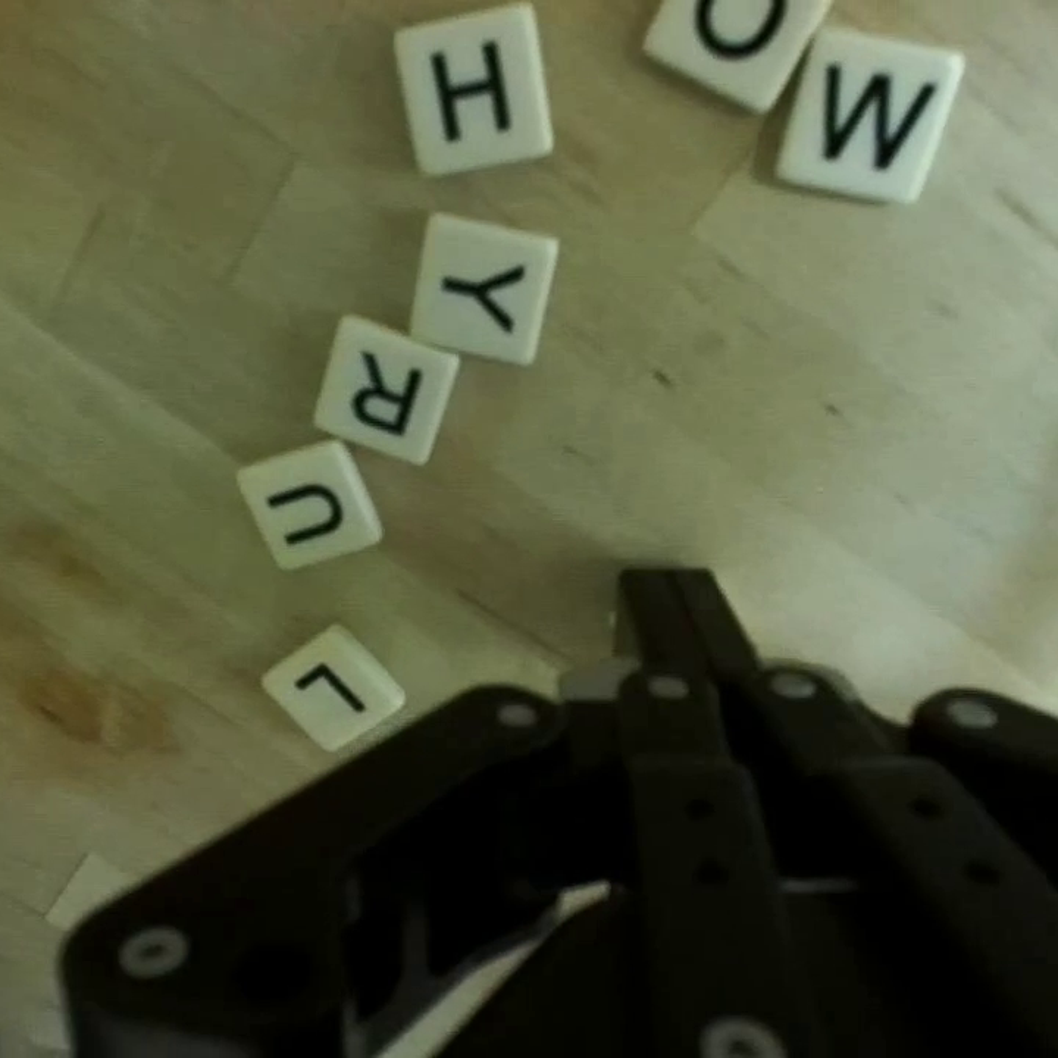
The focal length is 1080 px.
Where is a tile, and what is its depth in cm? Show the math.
Location: (468, 56)
Edge pixels: (405, 102), (544, 78)
Span in pixels = sqrt((544 - 405)**2 + (102 - 78)**2) = 141 px
True span ~ 1.9 cm
Depth = focal length * true span / span in pixels = 1080 * 1.9 / 141 = 14.6 cm
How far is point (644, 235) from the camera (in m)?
0.153
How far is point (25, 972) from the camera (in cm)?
23.6
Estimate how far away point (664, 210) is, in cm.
15.1
